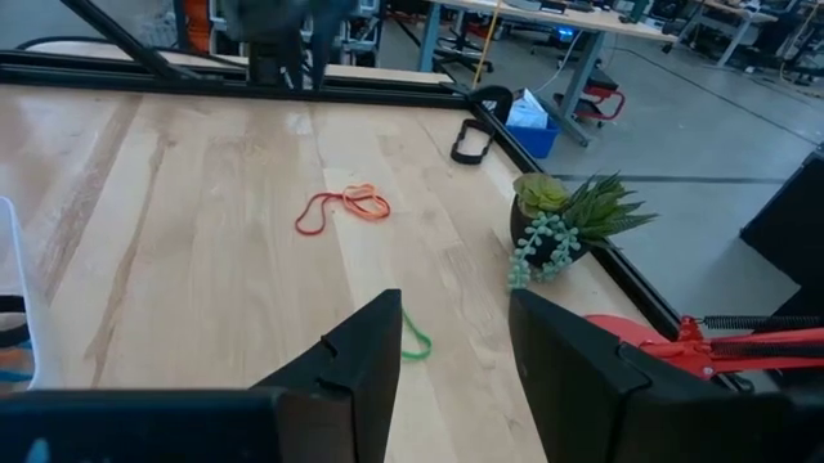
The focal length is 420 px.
Prompt: The small potted plant at pixel 561,223: how far in front of the fingers, along the direction the hand points?
Response: 11.7 in more.

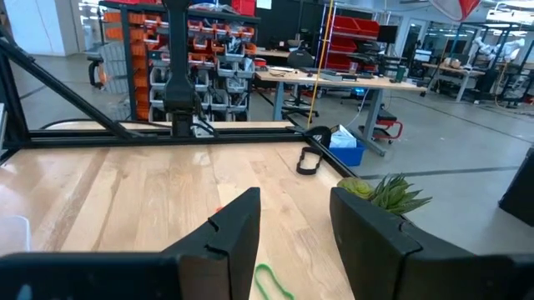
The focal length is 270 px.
Prompt: The plant at pixel 390,197: how far in front of the fingers, along the direction the hand points?
Response: 10.5 in more.

